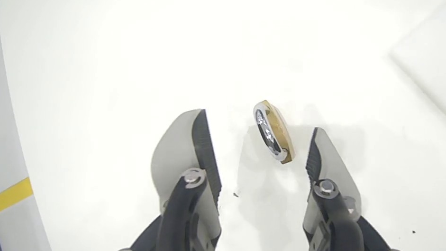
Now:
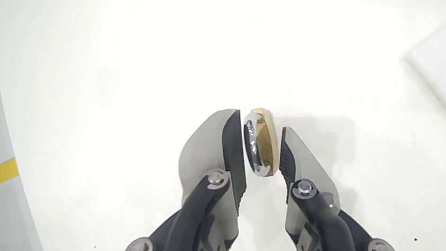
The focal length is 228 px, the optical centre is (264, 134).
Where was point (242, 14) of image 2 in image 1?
[232, 27]
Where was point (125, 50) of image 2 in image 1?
[126, 68]
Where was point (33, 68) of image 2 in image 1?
[42, 91]
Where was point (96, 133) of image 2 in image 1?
[103, 148]
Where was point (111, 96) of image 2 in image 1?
[115, 112]
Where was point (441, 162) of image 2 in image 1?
[433, 154]
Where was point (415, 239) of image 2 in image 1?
[414, 231]
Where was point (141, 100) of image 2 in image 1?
[142, 114]
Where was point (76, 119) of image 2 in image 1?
[84, 135]
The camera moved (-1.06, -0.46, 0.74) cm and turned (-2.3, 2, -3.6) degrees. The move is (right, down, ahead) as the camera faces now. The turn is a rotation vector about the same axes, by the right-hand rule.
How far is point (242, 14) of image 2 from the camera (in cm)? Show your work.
Match in image 1: (232, 27)
Lens distortion: small
With the camera's turn undone = (232, 27) rotated by (2.3, -2, 3.6) degrees = (230, 13)
Disparity in x = 230 - 242 = -12 px
Pixels from centre = 230 - 264 = -34 px
Depth = (focal length * move right - pixels from centre * move ahead) / disparity = (228 * (-1.06) - (-34) * 0.74) / (-12) = (-241.68 - (-25.16)) / (-12) = -216.52 / (-12) = 18.0 cm
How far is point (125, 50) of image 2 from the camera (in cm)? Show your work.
Match in image 1: (126, 68)
Lens distortion: too large to triangulate
Estimated depth: about 20.4 cm
